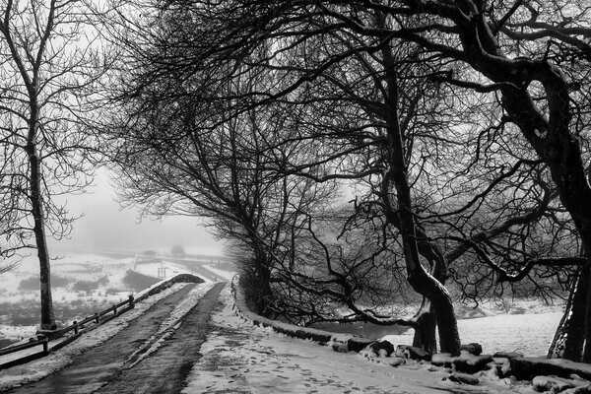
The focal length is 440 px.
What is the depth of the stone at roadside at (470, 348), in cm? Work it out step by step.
Opposite edges: (461, 345), (482, 352)
Real span ≈ 37.7 cm
Span in the image = sqrt((482 - 461)^2 + (352 - 345)^2) = 22 px
Distance from the camera = focal length * real span / span in the image = 440 * 37.7 / 22 = 754.0 cm
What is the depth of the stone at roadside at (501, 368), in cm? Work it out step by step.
Opposite edges: (499, 356), (499, 378)
Real span ≈ 31.9 cm
Span in the image = 378 - 356 = 22 px
Distance from the camera = focal length * real span / span in the image = 440 * 31.9 / 22 = 638.0 cm
